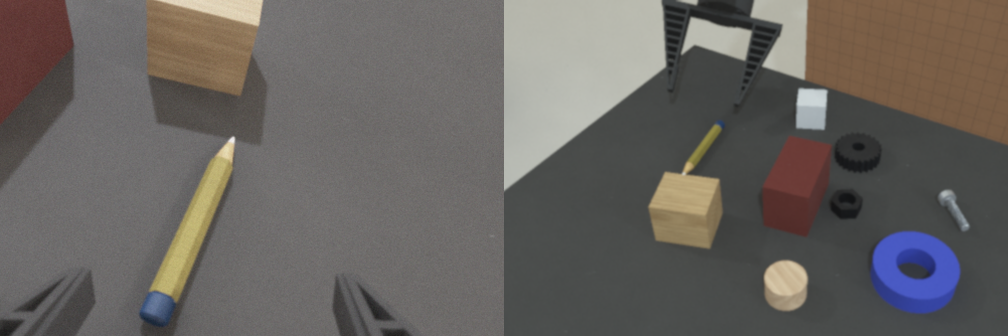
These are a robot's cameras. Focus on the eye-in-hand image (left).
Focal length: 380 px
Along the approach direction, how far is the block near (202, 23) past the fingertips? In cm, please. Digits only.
9.9

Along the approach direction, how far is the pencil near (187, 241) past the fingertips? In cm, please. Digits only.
3.8

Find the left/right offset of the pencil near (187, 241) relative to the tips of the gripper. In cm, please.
left: 1.4

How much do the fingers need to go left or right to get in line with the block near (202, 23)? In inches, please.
left: 0.5

